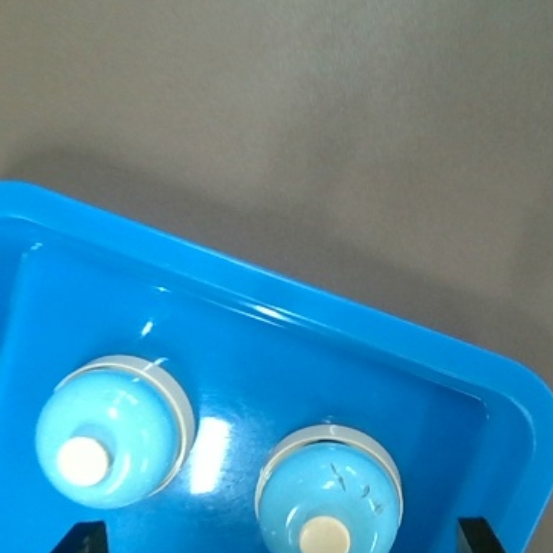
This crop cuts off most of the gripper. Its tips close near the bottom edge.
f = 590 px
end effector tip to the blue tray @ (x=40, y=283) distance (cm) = 16.5
